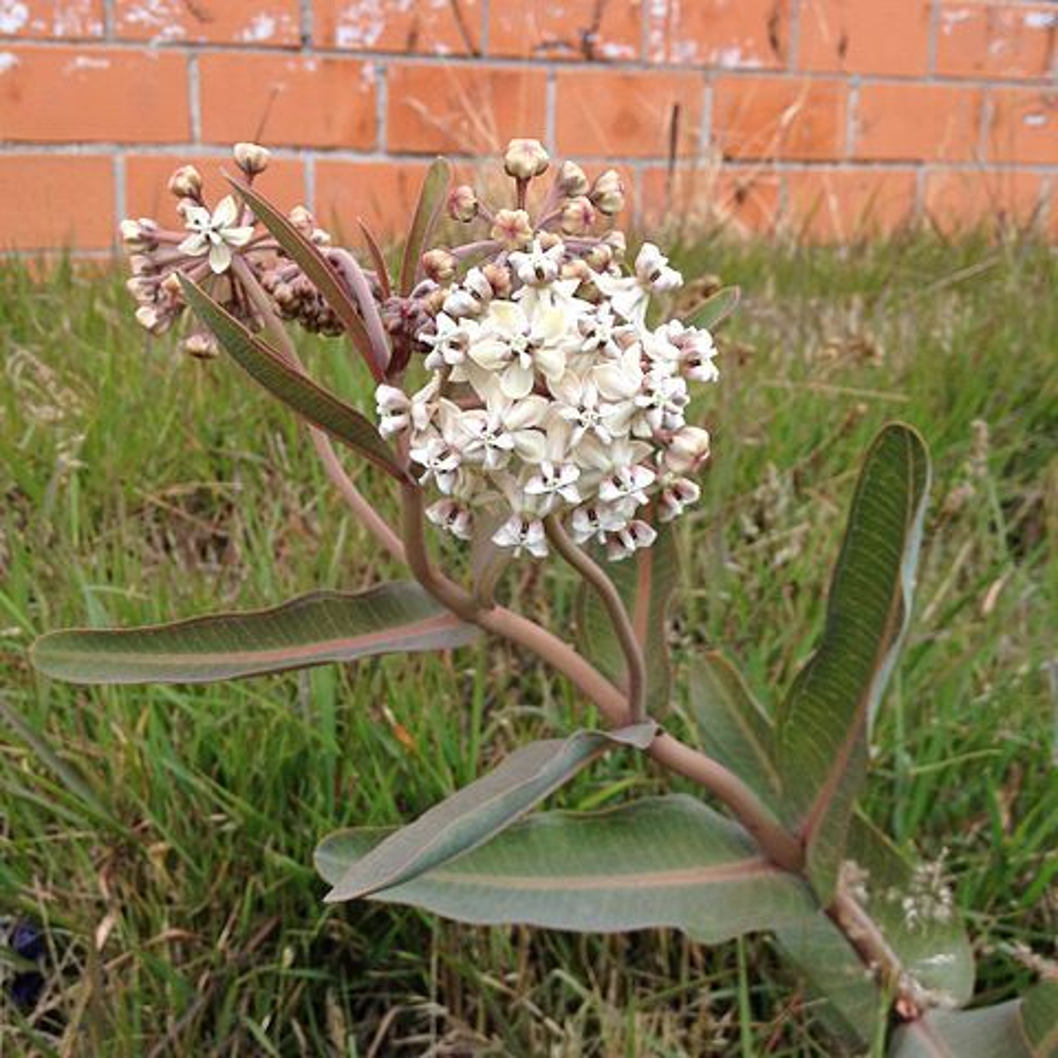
In this image, the depth of the white flower at x=214, y=232 is roughly 50 cm.
The green leaf at x=602, y=876 has a depth from the camera of 57 cm.
The depth of the green stem at x=611, y=609 is 51 cm.
